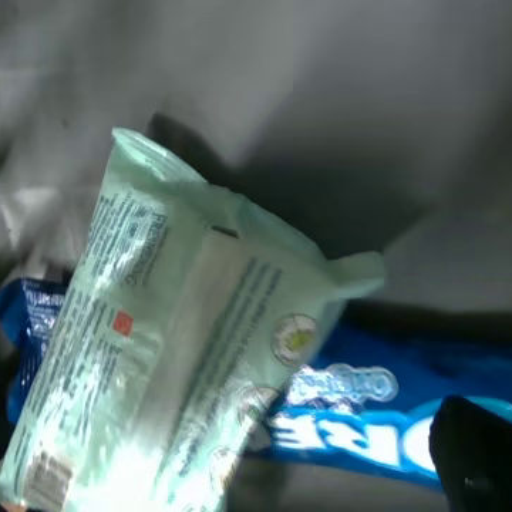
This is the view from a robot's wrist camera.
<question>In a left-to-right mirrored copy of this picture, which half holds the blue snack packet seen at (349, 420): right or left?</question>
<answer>left</answer>
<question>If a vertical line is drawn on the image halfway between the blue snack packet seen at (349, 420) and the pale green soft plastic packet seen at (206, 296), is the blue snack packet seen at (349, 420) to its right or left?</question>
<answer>right</answer>
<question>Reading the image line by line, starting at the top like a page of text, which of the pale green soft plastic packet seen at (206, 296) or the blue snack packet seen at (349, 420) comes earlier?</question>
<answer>the pale green soft plastic packet</answer>
